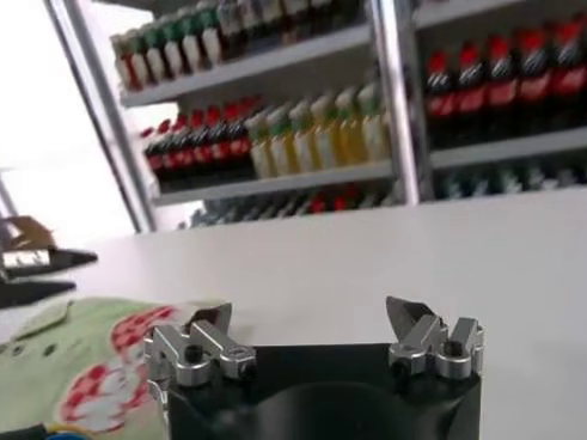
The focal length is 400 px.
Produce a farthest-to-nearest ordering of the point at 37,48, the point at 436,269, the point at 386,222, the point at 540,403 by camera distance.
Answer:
the point at 37,48, the point at 386,222, the point at 436,269, the point at 540,403

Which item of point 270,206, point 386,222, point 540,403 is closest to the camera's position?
point 540,403

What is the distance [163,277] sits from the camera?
1.958 ft

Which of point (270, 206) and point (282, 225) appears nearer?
point (282, 225)

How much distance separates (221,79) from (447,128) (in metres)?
0.677

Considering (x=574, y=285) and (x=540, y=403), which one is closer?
(x=540, y=403)

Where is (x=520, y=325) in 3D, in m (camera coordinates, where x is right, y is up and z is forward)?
(0.189, -0.088, 0.322)

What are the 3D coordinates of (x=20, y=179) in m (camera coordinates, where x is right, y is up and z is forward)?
(-1.851, 0.271, 2.711)

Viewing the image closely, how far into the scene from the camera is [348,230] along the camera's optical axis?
0.578 meters

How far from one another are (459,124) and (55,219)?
2.711 meters

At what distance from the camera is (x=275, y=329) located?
407 millimetres

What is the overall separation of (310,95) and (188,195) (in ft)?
1.857

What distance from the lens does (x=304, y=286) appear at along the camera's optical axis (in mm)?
470

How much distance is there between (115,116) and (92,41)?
1.252ft

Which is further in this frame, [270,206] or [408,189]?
[270,206]

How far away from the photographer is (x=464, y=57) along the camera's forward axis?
985 mm

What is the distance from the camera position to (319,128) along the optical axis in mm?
1162

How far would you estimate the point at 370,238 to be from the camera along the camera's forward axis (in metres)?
0.538

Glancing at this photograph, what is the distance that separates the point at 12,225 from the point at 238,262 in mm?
2983

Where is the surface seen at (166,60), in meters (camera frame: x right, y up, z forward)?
(-0.411, 0.518, 1.296)

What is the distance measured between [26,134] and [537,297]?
2940 millimetres

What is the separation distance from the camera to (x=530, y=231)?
0.447 meters

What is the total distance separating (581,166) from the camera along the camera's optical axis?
42.99 inches
